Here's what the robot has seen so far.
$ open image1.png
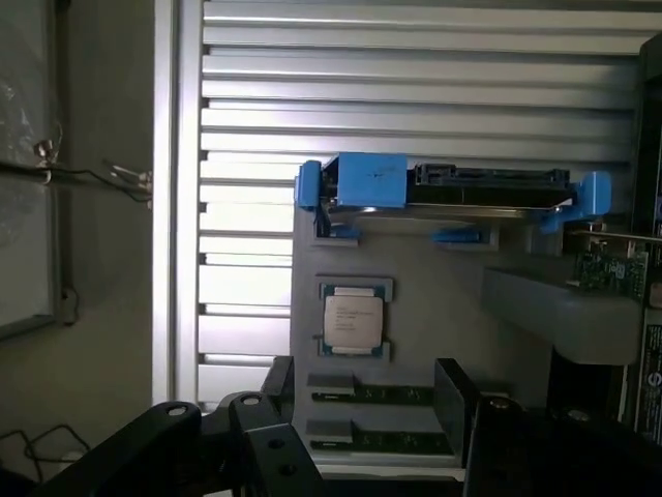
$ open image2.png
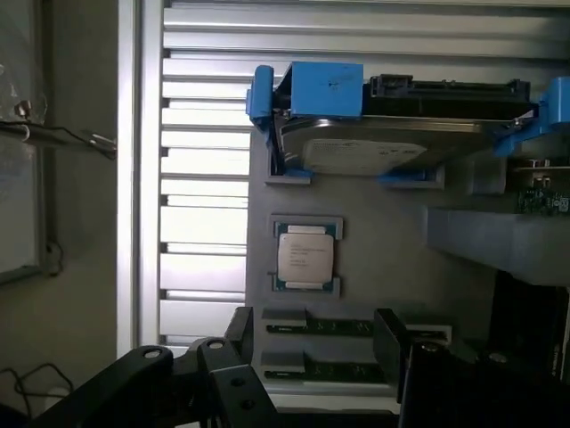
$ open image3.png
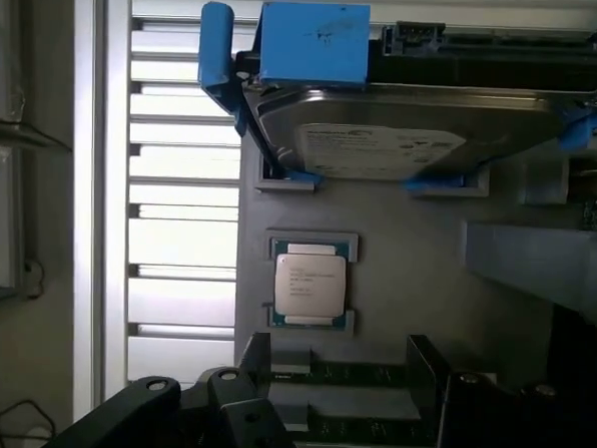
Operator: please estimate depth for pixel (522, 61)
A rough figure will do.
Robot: The z-distance from the camera to pixel (522, 61) is 10 centimetres.
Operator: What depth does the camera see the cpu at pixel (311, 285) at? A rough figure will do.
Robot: Along the camera's viewing axis, the cpu at pixel (311, 285) is 24 centimetres out.
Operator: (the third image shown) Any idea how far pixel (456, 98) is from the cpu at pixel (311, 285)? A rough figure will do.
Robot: The distance from pixel (456, 98) to the cpu at pixel (311, 285) is 16 centimetres.
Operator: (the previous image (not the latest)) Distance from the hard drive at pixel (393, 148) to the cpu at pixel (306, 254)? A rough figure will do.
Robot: A string stretched from the cpu at pixel (306, 254) to the hard drive at pixel (393, 148) would measure 12 centimetres.
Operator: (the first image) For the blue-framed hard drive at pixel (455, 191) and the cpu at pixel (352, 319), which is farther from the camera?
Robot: Ranking the blue-framed hard drive at pixel (455, 191) and the cpu at pixel (352, 319) by depth, the farther comes out as the cpu.
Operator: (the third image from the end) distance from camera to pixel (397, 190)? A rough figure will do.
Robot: Pixel (397, 190) lies at roughly 15 centimetres from the camera.
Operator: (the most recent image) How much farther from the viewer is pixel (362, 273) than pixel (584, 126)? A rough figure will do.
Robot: Along the depth axis, pixel (362, 273) lies beyond pixel (584, 126) by 13 centimetres.
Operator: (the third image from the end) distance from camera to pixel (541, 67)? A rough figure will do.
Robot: Pixel (541, 67) lies at roughly 30 centimetres from the camera.
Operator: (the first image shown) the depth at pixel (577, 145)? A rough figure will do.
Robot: Seen from the camera, pixel (577, 145) lies at a depth of 31 centimetres.
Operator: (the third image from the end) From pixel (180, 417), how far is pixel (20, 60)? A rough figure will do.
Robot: The direct distance between pixel (180, 417) and pixel (20, 60) works out to 127 centimetres.
